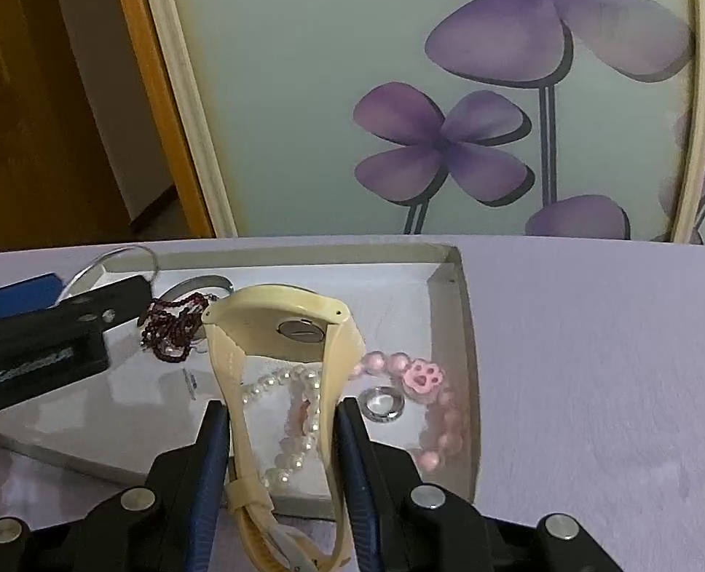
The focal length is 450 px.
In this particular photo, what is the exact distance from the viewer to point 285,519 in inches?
7.17

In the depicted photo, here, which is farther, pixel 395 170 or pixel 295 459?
pixel 395 170

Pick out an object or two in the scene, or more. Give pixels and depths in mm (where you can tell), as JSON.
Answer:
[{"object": "pink bead bracelet", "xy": [438, 410]}, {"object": "cream watch", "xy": [285, 330], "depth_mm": 134}]

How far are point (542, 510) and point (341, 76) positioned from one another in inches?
23.78

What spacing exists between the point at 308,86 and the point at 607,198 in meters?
0.507

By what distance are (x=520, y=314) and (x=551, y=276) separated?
0.053 m

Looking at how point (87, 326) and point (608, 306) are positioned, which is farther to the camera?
point (608, 306)

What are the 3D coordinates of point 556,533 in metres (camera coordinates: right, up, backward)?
(0.038, -0.043, -0.066)

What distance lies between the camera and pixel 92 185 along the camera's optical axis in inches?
63.89

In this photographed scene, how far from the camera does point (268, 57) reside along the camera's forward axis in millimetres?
602

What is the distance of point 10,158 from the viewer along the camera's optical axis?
1.164 metres

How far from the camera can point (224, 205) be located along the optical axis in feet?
2.492

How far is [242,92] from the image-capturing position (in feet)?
2.105

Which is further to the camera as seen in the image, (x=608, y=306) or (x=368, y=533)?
(x=608, y=306)

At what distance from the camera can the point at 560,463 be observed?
192 millimetres

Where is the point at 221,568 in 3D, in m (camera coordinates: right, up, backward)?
(-0.053, -0.125, -0.163)

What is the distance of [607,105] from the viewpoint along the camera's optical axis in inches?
21.96

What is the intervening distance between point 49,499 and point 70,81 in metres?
1.838
